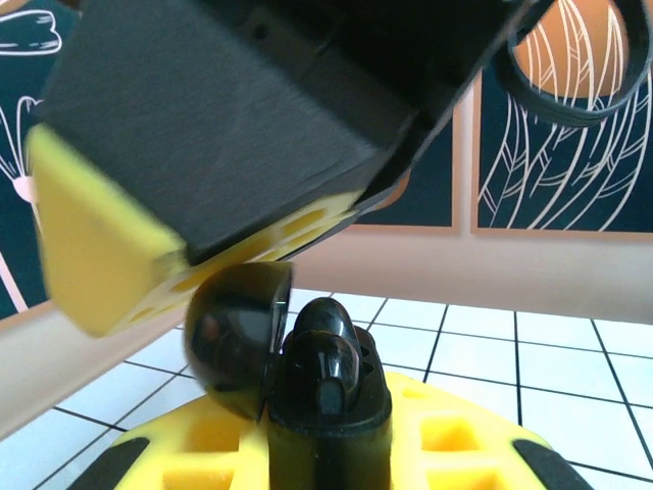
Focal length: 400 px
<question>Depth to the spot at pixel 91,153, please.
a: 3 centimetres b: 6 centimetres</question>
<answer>b: 6 centimetres</answer>
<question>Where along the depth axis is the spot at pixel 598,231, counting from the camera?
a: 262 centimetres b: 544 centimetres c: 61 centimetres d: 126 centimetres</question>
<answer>c: 61 centimetres</answer>
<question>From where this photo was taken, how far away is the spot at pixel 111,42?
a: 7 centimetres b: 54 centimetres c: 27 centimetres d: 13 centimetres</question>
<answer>a: 7 centimetres</answer>
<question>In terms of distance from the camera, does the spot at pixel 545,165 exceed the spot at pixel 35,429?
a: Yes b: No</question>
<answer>a: Yes</answer>
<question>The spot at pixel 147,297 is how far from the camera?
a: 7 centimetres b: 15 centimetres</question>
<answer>a: 7 centimetres</answer>
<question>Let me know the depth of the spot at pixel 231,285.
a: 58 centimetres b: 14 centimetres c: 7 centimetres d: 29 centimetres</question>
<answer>c: 7 centimetres</answer>
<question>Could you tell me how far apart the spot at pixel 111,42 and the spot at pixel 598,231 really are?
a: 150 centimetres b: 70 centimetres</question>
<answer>b: 70 centimetres</answer>
